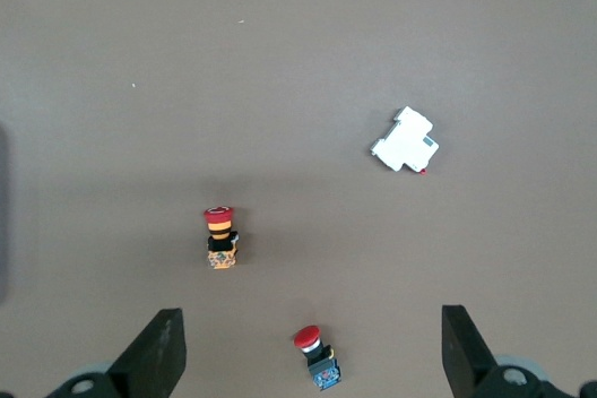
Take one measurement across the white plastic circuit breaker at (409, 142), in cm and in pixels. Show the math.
True span ~ 7.8 cm
Endpoints: (391, 168), (427, 119)
Apparent span = sqrt((427 - 391)**2 + (168 - 119)**2) = 61 px
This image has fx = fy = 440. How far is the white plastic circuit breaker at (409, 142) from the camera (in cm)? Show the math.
Distance = focal length * true span / apparent span = 440 * 7.8 / 61 = 56.3 cm
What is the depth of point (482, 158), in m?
0.601
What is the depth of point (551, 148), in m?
0.603
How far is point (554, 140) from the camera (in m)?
0.603
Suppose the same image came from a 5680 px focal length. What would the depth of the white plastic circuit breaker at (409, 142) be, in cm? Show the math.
Distance = focal length * true span / apparent span = 5680 * 7.8 / 61 = 726.3 cm
